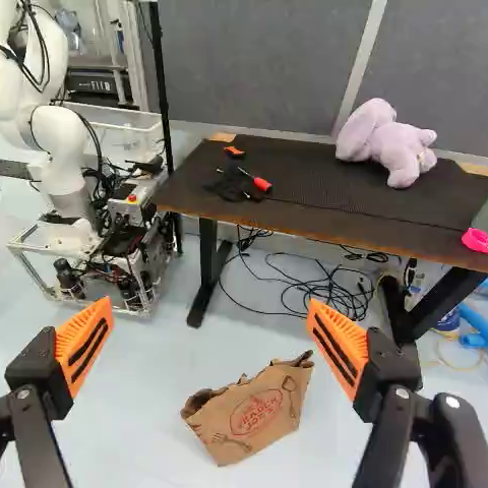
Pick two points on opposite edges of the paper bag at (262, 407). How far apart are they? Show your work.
Real size ≈ 33.5 cm
Edges: (197, 436), (306, 389)
Apparent size = √((306 - 197)² + (436 - 389)²) = 119 px
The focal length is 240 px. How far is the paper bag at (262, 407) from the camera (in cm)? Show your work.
Distance from the camera = focal length × real size / apparent size = 240 × 33.5 / 119 = 67.6 cm
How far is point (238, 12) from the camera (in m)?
0.866
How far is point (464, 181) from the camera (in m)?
0.767
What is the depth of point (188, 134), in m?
1.183
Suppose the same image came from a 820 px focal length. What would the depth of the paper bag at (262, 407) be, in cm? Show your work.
Distance from the camera = focal length × real size / apparent size = 820 × 33.5 / 119 = 230.8 cm
